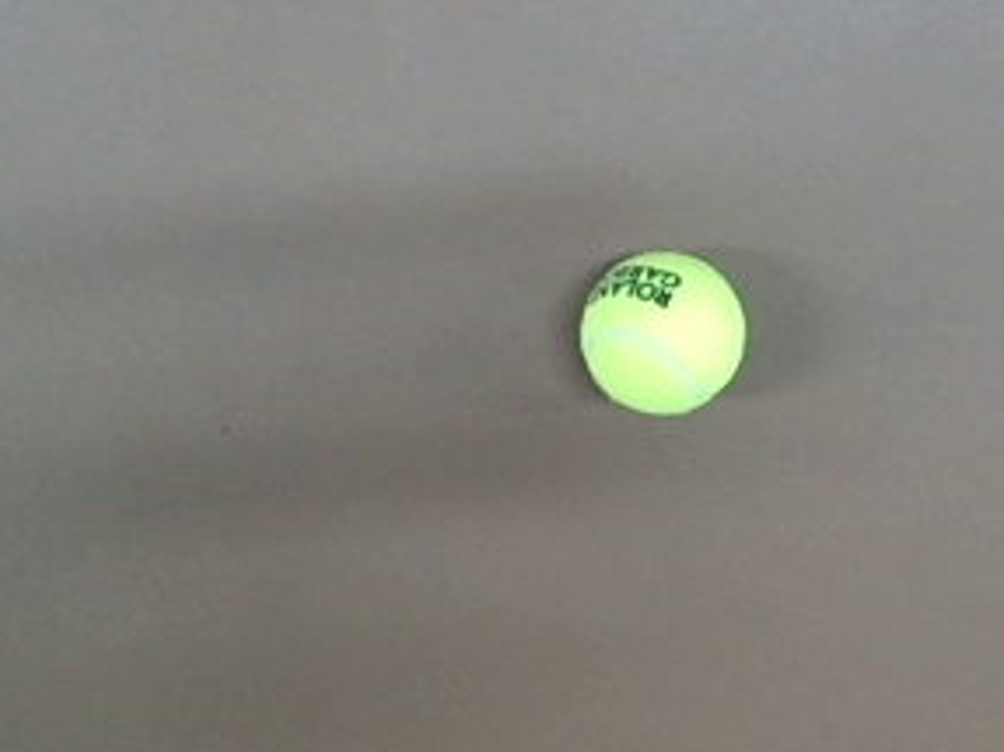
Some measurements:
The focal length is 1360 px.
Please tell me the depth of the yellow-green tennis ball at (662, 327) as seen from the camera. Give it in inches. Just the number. 21.2
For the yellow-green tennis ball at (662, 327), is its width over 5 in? no
